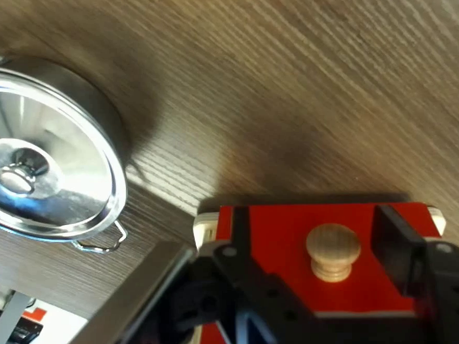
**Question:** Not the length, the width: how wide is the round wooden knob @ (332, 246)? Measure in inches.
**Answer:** The round wooden knob @ (332, 246): about 0.9 in.

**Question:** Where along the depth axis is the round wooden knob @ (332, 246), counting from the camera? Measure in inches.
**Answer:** Roughly 7.0 in from the viewpoint.

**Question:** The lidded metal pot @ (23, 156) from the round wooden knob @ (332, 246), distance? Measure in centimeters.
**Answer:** Looks like 15.3 cm.

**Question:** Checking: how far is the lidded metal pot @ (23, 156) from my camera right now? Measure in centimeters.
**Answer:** About 18.3 cm.

